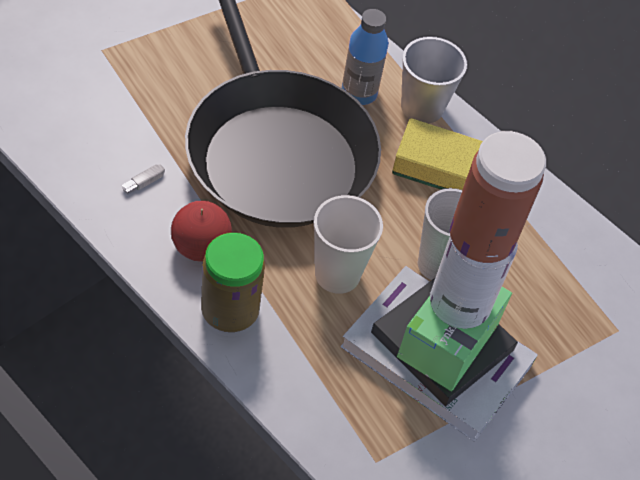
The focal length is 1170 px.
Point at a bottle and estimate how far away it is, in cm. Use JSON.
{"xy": [366, 57], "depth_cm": 146.3}
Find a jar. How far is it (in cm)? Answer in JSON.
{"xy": [497, 196], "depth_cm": 103.2}
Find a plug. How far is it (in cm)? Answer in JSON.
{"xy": [144, 179], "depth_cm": 141.4}
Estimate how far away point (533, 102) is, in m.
2.821
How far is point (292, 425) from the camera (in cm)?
126.1
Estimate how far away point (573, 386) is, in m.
1.326
